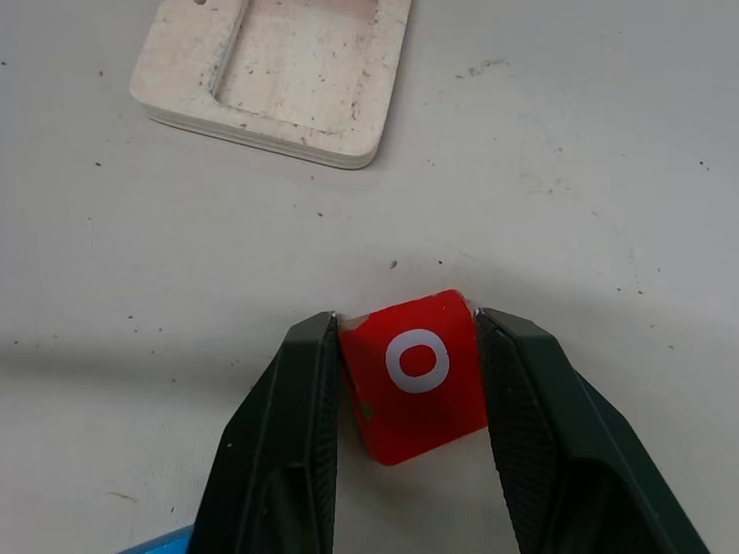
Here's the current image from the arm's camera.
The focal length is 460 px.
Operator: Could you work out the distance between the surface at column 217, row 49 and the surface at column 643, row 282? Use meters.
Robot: 0.120
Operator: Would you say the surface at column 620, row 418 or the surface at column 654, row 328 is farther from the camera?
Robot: surface at column 654, row 328
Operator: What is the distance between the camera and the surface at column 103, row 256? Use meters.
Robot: 0.098
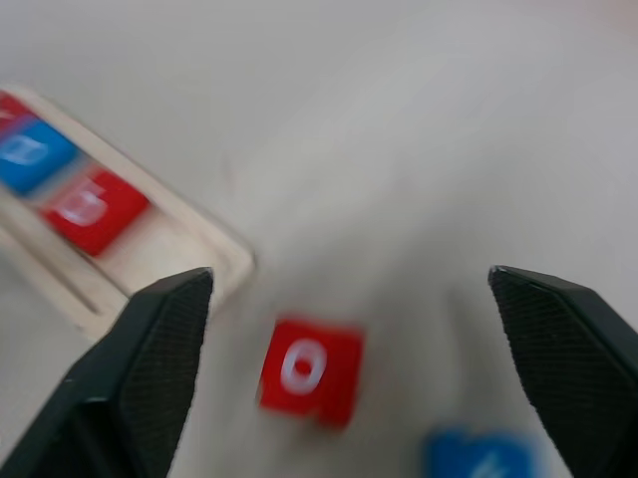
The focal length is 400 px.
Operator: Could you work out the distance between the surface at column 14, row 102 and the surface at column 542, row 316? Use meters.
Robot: 0.238
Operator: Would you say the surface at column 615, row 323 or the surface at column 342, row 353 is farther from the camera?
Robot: surface at column 342, row 353
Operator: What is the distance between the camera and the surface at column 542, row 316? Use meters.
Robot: 0.079
